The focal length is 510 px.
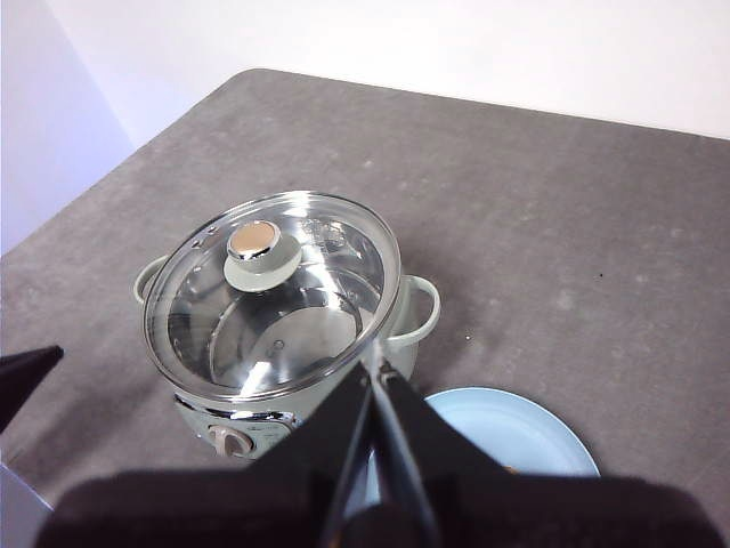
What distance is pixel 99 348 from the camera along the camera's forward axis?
2.082 ft

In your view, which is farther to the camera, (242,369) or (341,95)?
(341,95)

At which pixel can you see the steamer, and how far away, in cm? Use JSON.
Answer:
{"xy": [286, 330], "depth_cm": 57.9}

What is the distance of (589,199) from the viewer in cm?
65.4

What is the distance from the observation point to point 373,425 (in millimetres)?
115

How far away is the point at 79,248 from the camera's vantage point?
2.533 feet

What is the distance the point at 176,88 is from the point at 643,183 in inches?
43.73

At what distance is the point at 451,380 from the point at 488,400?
52mm

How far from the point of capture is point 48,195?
1472 millimetres

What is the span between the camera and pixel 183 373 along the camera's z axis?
0.432m

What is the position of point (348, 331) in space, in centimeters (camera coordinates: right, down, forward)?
(-2.8, 6.4, 55.6)

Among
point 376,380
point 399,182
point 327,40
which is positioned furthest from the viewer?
point 327,40

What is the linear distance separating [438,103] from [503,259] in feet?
1.208

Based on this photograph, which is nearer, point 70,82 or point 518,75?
point 518,75

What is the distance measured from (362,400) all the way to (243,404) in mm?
317

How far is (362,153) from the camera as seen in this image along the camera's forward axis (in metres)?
0.808

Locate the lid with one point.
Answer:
(275, 290)

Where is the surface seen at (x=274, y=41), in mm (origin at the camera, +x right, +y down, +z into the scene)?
(-195, -450, 1008)

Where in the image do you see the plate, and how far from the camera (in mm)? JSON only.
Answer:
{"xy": [535, 440], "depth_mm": 463}

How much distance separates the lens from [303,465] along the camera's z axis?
0.080 m
